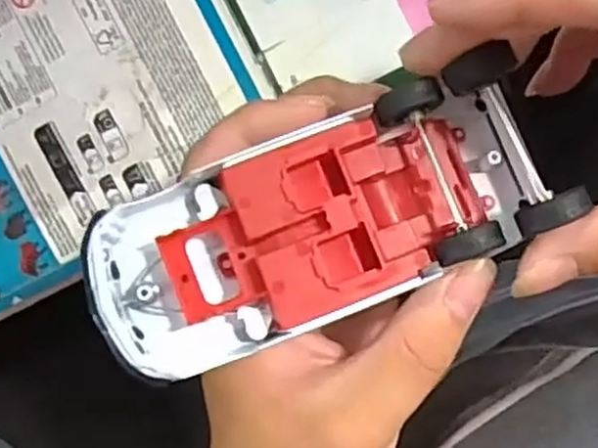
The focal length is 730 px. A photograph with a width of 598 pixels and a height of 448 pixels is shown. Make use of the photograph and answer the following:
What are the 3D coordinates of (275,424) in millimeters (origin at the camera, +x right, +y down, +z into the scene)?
(-7, 58, 213)

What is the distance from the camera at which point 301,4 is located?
31.0 centimetres

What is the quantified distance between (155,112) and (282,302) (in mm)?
152

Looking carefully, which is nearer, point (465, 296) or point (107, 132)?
point (465, 296)

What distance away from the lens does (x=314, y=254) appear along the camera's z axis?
0.659ft

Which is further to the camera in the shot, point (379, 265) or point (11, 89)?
point (11, 89)

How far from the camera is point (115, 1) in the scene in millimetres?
318

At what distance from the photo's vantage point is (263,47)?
31.3cm

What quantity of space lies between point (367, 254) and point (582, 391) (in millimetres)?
116

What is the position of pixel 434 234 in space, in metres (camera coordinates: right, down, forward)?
(0.040, 0.003, 0.216)

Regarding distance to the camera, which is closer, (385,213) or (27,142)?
(385,213)

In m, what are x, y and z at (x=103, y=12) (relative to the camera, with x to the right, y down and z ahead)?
(-0.084, -0.091, 0.318)

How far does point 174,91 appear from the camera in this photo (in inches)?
12.60

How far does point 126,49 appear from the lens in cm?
31.9

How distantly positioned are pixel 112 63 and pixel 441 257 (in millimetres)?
185

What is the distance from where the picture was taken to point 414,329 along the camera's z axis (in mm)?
204

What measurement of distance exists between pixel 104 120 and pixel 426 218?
168mm

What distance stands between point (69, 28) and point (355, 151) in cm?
17.0

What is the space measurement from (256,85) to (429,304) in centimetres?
14.8

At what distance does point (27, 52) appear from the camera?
0.32m

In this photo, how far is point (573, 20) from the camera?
0.17 m
